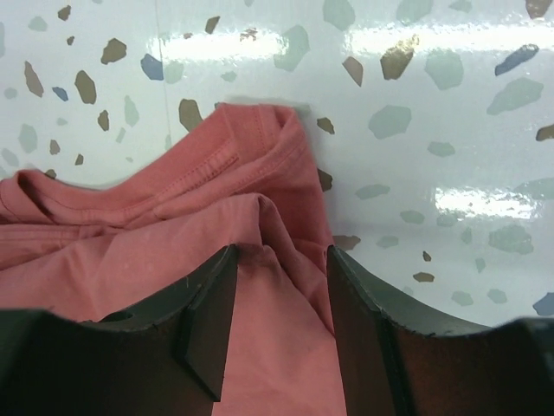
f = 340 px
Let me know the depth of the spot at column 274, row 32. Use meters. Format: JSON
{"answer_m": 0.161}

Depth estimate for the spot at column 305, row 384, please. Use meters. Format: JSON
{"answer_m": 0.211}

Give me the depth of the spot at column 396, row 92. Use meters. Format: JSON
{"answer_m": 0.155}

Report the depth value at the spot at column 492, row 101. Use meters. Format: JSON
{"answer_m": 0.145}

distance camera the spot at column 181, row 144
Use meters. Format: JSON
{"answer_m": 0.190}

